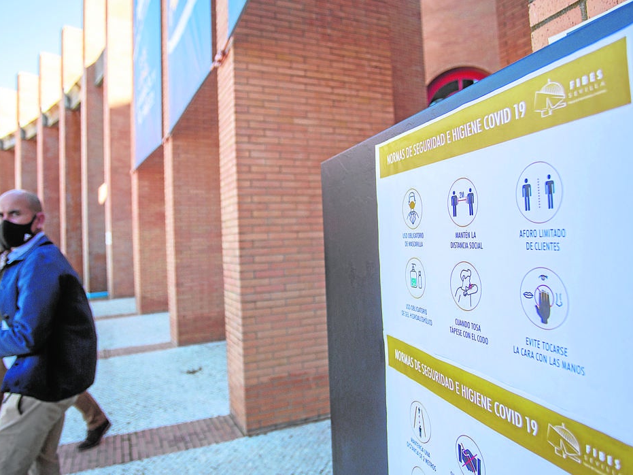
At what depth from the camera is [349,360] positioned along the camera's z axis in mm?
2020

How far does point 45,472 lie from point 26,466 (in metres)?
0.32

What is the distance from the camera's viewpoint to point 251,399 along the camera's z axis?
13.1 ft

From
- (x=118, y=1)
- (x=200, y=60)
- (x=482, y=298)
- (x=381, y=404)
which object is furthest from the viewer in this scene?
(x=118, y=1)

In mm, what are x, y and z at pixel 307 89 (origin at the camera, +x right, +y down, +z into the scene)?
(-101, -1497, 4278)

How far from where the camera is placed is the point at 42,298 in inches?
78.4

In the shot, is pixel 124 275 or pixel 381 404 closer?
pixel 381 404

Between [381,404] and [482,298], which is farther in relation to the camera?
[381,404]

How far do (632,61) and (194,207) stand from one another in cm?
725

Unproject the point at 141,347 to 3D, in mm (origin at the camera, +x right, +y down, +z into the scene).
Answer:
(-3194, 2006, 7397)

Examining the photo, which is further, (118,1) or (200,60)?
(118,1)

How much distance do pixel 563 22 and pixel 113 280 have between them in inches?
572

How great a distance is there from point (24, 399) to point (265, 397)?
93.0 inches

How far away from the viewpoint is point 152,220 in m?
10.3

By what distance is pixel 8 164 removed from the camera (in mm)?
24619

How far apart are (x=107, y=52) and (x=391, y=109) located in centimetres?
1232

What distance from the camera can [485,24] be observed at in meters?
9.15

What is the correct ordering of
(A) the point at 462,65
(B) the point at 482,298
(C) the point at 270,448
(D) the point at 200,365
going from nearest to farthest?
(B) the point at 482,298
(C) the point at 270,448
(D) the point at 200,365
(A) the point at 462,65

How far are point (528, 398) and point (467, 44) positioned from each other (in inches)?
387

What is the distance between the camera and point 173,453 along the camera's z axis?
11.8 ft

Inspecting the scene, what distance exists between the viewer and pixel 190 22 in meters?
4.97

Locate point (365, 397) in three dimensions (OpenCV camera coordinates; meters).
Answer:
(0.21, 0.71, 1.90)

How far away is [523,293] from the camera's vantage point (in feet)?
3.51
